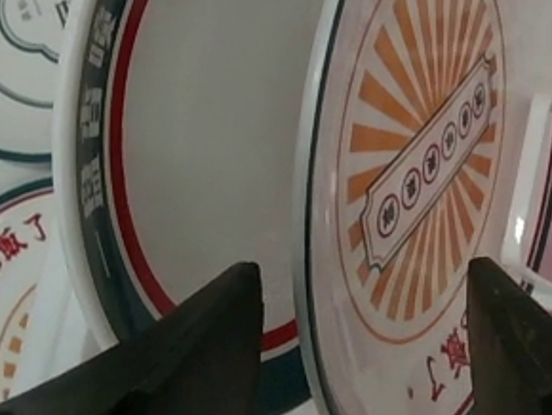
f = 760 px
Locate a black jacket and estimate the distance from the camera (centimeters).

I can't find the black jacket in this picture.

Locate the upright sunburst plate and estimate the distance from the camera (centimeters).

(434, 98), 20.0 centimetres

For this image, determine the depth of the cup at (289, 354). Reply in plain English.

I don't see any cup in this image.

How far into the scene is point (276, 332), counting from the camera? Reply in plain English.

About 22.5 centimetres from the camera.

